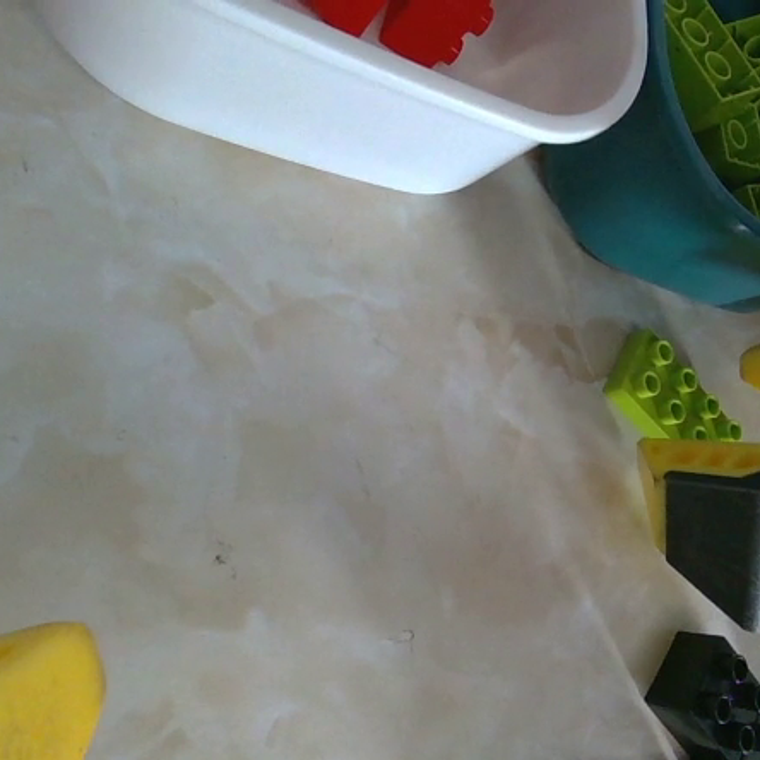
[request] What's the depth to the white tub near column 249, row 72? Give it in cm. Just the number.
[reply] 14.5
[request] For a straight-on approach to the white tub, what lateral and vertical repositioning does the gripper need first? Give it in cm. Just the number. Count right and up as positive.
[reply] [-4.1, 7.5]
